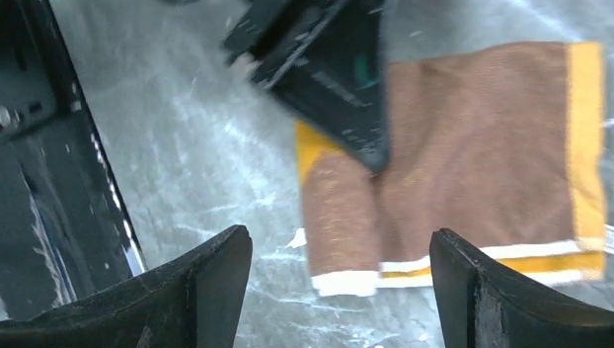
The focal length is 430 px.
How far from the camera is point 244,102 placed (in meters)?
0.288

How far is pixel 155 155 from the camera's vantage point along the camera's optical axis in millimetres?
308

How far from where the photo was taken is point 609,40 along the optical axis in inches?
8.84

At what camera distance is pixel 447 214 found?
0.775ft

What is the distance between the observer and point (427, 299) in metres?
0.258

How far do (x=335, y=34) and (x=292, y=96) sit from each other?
0.118ft

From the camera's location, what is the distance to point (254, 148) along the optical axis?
0.942 ft

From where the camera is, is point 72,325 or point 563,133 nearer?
point 72,325

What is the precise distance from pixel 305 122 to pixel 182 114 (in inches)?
4.70

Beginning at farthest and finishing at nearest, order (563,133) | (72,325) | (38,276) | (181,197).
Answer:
(38,276) > (181,197) > (563,133) > (72,325)

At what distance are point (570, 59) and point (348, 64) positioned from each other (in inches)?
4.56

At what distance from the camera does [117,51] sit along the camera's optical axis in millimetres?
313

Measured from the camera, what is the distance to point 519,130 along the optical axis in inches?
8.77

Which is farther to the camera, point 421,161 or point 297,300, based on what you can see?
point 297,300

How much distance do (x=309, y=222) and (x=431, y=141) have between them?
8.2 cm

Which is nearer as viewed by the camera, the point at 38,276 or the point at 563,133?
the point at 563,133

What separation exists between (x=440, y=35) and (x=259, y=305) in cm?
20.8

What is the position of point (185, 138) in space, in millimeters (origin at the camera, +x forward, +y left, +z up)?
(301, 81, 23)

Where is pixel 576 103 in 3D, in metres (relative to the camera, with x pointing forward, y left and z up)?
(0.209, -0.141, 0.037)

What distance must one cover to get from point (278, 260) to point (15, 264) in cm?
20.1

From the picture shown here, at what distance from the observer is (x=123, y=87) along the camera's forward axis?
313mm

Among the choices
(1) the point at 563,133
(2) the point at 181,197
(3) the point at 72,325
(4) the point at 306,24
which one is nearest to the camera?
(3) the point at 72,325

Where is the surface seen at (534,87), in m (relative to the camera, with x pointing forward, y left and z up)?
(0.218, -0.122, 0.046)
